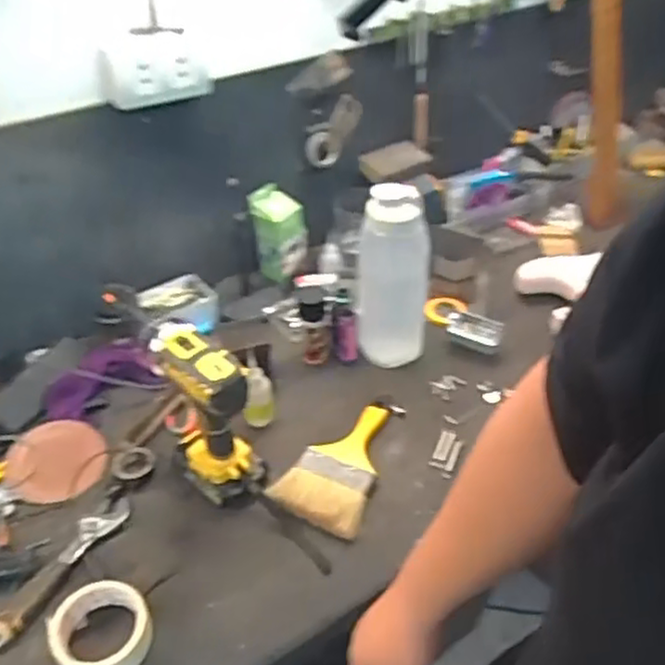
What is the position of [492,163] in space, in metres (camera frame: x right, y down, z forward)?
(0.314, -0.329, 1.392)

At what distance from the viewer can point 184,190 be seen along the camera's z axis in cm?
108.9

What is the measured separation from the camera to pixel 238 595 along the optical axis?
78.2 cm

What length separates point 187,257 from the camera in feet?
3.759

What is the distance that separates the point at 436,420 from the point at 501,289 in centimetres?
29.6

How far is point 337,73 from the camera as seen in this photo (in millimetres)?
1136

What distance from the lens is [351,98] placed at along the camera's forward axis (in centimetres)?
113.7

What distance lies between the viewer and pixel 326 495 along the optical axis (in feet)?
2.790

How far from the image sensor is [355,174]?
120.2 centimetres

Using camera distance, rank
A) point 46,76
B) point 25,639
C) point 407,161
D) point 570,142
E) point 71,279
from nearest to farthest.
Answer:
point 25,639 → point 46,76 → point 71,279 → point 407,161 → point 570,142

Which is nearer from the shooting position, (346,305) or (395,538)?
(395,538)

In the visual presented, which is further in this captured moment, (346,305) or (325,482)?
(346,305)

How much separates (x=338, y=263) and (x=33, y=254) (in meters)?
0.464

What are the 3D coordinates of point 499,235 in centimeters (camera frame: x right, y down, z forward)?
(30.9, -18.0, 131.2)

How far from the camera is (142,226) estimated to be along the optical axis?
108.9 centimetres

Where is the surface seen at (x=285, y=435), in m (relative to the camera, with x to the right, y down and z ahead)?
(-0.062, 0.136, 0.942)

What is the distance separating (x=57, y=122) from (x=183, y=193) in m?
0.209

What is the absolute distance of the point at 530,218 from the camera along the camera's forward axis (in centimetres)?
131.5

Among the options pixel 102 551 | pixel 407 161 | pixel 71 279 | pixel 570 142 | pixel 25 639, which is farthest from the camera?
pixel 570 142

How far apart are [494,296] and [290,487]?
19.64 inches

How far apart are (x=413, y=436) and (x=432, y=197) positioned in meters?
0.467

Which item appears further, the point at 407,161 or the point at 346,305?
the point at 407,161

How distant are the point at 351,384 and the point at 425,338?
145mm
